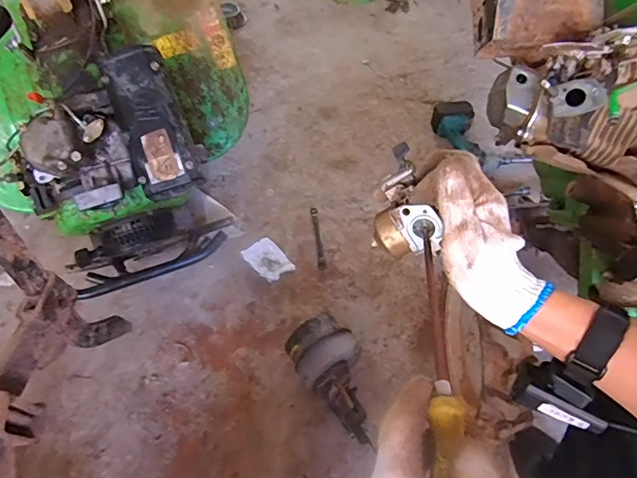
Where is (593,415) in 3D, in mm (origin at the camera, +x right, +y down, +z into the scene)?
(226, 145, 380)

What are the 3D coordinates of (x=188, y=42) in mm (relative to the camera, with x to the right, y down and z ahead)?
(-299, -453, 1068)

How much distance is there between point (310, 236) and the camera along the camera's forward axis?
1.182 metres

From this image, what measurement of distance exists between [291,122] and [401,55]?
1.963ft

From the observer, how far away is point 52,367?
3.122ft

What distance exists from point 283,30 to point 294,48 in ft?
0.552

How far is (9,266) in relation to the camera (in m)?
0.558

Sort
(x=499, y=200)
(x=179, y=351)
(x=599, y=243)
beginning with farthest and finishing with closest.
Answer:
1. (x=179, y=351)
2. (x=599, y=243)
3. (x=499, y=200)

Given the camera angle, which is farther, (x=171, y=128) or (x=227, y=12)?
(x=227, y=12)

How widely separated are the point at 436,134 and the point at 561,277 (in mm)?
630

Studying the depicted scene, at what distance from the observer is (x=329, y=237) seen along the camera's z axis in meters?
1.180

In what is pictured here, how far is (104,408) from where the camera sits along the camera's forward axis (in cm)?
88.6

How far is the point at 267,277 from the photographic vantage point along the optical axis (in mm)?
1084

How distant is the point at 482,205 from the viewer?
0.380 metres

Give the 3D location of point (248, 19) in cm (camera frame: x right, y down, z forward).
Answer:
(-30.0, -93.6, 197.4)

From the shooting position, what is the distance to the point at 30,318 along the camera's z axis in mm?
582

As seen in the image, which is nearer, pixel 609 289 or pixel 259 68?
pixel 609 289

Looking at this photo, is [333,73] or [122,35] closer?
[122,35]

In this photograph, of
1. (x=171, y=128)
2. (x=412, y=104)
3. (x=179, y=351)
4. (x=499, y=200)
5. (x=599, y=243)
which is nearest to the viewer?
(x=499, y=200)

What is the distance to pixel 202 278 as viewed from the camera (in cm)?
110.8

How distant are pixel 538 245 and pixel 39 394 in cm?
108.2

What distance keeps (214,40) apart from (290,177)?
0.404 meters

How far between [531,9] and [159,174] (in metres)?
0.579
